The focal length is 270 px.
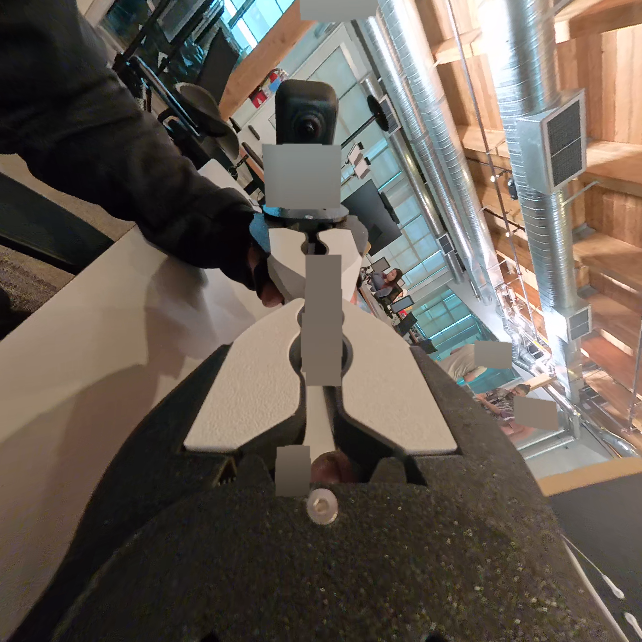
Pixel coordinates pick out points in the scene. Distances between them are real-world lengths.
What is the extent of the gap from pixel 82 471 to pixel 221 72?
247.8 cm

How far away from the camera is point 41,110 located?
22.4 cm

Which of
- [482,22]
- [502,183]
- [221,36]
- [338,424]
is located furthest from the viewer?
[502,183]

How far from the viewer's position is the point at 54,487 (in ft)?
0.414

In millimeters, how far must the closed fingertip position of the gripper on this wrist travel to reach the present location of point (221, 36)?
2257

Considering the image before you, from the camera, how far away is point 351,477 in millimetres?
119

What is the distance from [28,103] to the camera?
0.216 m

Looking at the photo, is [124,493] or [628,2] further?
[628,2]

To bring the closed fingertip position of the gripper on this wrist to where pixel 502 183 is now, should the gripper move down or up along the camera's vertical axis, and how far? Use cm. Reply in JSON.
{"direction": "up", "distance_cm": 228.3}

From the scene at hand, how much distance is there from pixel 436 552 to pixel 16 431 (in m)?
0.182

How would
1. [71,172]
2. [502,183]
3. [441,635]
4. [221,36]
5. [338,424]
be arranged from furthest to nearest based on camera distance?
[502,183], [221,36], [71,172], [338,424], [441,635]

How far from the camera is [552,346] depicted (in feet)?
15.325

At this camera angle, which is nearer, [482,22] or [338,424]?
[338,424]

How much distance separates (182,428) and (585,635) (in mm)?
80

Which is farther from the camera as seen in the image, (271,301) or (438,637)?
(271,301)

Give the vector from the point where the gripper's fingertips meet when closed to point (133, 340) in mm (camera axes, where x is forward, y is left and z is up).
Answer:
(58, 141, -24)

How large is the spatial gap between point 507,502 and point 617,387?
23.223 feet

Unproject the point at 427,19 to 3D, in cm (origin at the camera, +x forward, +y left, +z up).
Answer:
(384.5, -151.6, 430.8)

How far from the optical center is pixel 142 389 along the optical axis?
7.36 inches

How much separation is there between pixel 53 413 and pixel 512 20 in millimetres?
3059

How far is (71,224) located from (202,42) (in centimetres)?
398.6

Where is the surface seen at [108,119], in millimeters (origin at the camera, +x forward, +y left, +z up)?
(248, 196, 186)

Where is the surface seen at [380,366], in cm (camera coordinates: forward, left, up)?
(8.7, -1.9, -1.5)

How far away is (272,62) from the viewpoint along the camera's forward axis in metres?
2.214

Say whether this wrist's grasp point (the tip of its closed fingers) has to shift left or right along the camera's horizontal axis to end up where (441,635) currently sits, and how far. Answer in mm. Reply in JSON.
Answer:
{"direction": "right", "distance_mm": 17}

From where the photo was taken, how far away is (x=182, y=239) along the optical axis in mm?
277

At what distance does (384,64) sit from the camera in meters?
4.111
